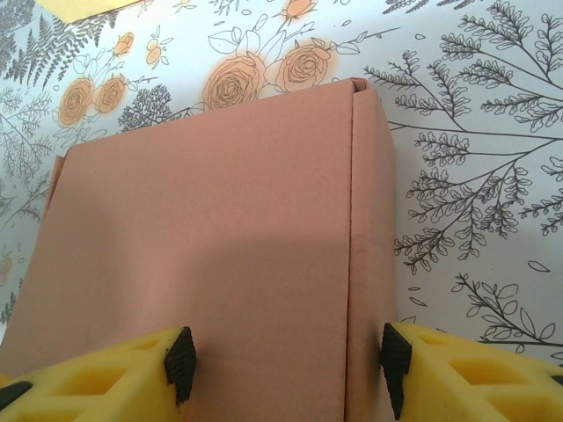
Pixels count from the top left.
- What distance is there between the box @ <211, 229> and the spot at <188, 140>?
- About 0.038 meters apart.
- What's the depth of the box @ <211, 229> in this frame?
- It's about 0.107 meters away.
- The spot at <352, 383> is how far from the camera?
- Around 0.081 meters.
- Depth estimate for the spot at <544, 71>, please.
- The camera is 0.117 meters from the spot at <544, 71>.
